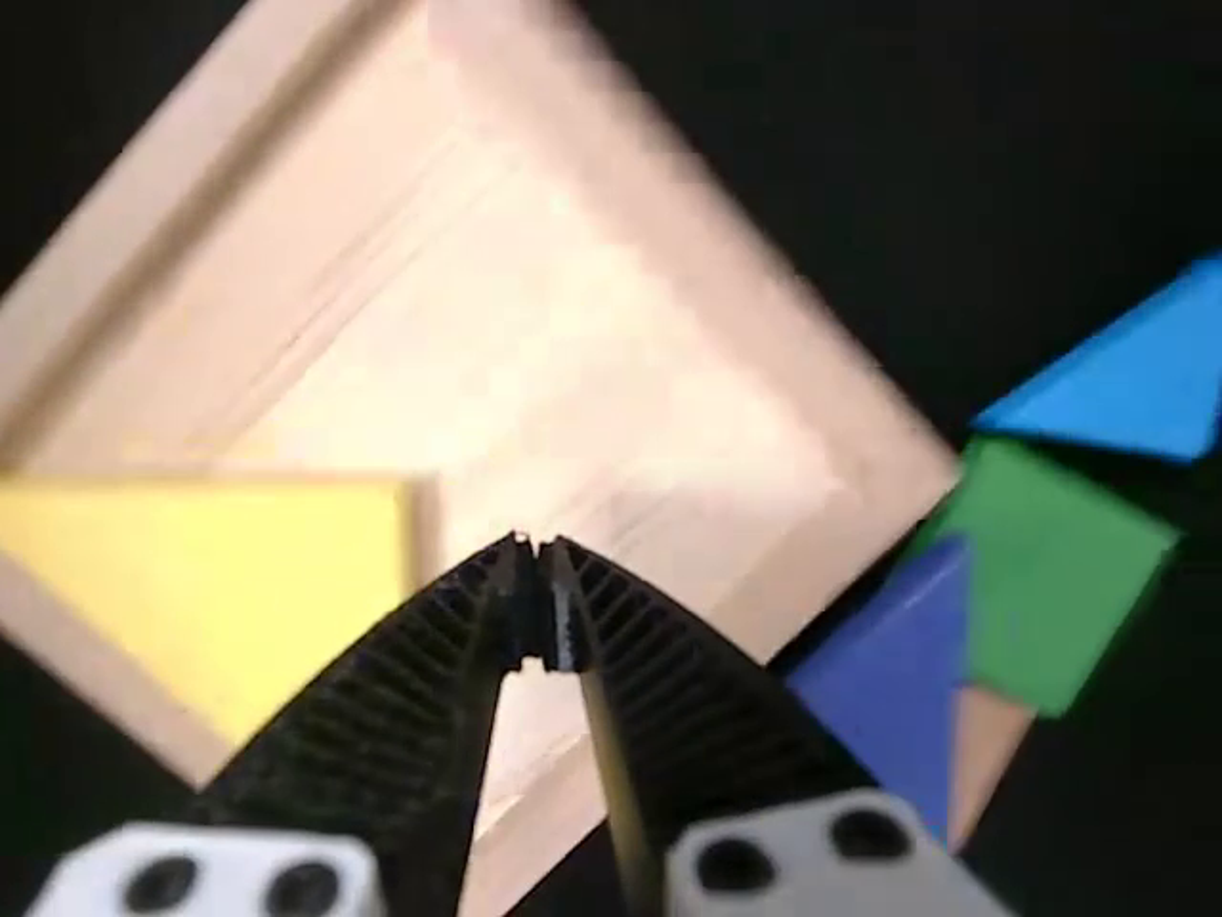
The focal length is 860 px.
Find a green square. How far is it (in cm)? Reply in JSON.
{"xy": [1066, 554], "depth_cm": 14.4}
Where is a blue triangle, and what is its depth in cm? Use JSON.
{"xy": [1138, 390], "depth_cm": 14.1}
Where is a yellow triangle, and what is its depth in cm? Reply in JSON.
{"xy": [231, 587], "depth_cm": 14.6}
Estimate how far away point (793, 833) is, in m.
0.08
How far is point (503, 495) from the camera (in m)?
0.14
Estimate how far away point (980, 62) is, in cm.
13.4
